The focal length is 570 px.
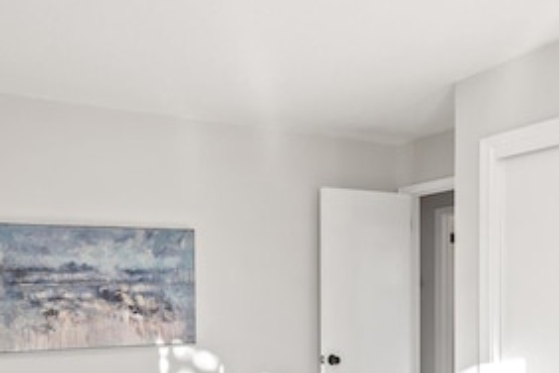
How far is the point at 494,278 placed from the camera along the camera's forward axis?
3.12 meters

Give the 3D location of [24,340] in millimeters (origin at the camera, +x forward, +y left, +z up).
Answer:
(2807, 1368, -820)

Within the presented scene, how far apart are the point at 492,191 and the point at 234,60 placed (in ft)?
4.69

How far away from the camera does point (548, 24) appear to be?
113 inches

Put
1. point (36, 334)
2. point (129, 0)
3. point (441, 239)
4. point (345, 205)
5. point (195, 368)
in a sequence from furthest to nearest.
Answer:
point (441, 239) → point (345, 205) → point (195, 368) → point (36, 334) → point (129, 0)

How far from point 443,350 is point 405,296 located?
57.8 inches

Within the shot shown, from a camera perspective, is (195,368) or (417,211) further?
(417,211)

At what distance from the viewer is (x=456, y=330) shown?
327cm

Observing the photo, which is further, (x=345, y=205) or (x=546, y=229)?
(x=345, y=205)

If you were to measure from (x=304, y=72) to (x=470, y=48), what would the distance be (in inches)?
29.2

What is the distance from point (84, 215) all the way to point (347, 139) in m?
2.10

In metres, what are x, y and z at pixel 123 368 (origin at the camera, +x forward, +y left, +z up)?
(3.15, 0.90, -1.06)

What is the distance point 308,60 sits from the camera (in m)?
3.00

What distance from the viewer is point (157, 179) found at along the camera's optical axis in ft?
11.5

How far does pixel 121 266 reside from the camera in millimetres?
3219

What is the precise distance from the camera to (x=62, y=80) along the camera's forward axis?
291 centimetres

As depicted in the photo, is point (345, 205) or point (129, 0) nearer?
point (129, 0)

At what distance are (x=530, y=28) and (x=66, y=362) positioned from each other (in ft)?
8.92

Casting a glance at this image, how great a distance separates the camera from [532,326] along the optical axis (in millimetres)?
2987

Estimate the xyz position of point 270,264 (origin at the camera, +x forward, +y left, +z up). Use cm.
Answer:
(392, 8, -54)

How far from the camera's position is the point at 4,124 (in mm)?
2977

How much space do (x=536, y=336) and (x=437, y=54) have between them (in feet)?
4.60

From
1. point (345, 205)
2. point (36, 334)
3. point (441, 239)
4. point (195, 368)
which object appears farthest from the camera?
point (441, 239)
